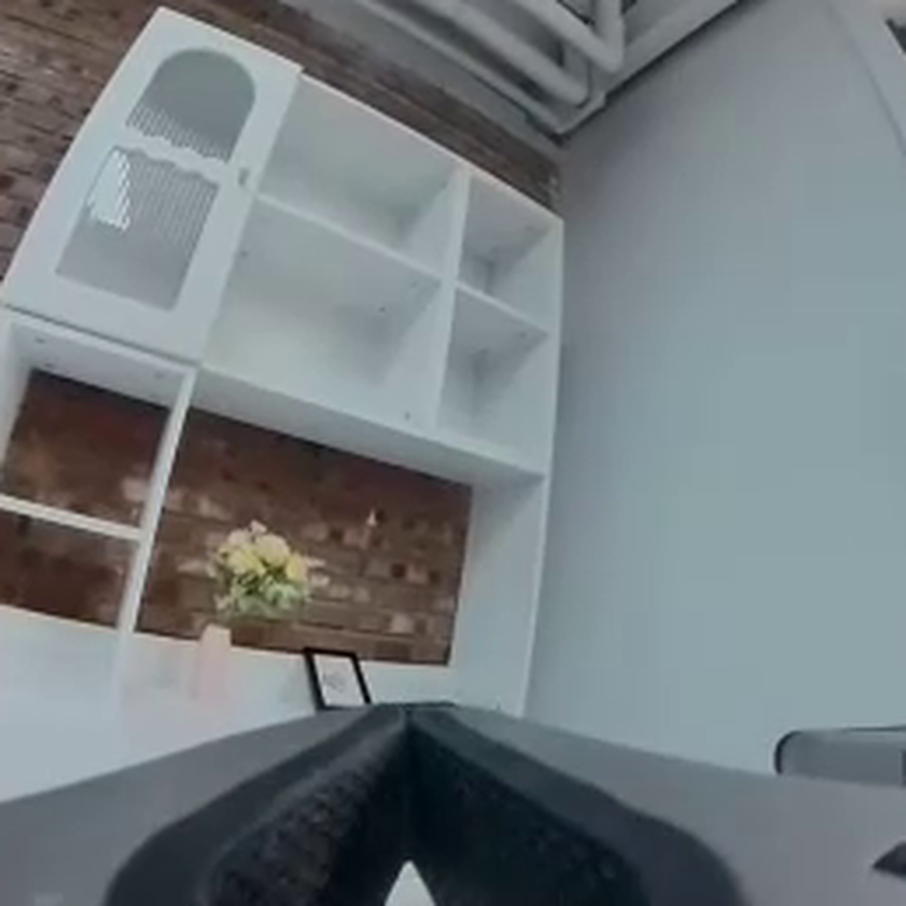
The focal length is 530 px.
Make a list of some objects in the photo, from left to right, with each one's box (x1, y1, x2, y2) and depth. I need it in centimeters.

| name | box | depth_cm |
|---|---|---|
| white cabinet | [0, 10, 301, 357] | 70.3 |
| flower vase | [189, 623, 234, 707] | 78.5 |
| white cabinet | [206, 203, 444, 430] | 108.1 |
| white cabinet | [262, 77, 472, 276] | 108.8 |
| black picture frame | [301, 651, 374, 714] | 92.2 |
| white cabinet | [441, 178, 560, 465] | 121.2 |

